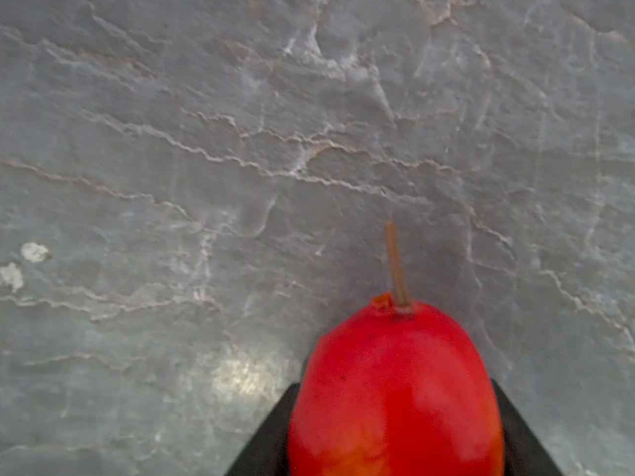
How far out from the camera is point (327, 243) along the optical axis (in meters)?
0.10

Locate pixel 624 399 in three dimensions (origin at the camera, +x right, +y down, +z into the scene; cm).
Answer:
(9.3, 4.7, 8.8)

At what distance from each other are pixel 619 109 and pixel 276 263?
110mm

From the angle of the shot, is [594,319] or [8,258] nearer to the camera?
[594,319]

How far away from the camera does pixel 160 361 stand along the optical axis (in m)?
0.11

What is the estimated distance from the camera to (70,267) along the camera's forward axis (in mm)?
114

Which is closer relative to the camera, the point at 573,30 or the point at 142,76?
the point at 573,30

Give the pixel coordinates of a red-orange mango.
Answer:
(395, 409)

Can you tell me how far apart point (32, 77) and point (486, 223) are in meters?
0.14

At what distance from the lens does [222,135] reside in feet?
0.33

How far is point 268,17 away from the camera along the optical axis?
96 millimetres

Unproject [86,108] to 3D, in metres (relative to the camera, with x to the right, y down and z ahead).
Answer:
(-0.064, -0.035, 0.108)

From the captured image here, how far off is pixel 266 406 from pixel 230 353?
18 millimetres

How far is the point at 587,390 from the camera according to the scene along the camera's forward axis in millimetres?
90

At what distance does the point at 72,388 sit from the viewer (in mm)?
118

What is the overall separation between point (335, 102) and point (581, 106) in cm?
7.2

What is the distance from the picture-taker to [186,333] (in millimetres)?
110
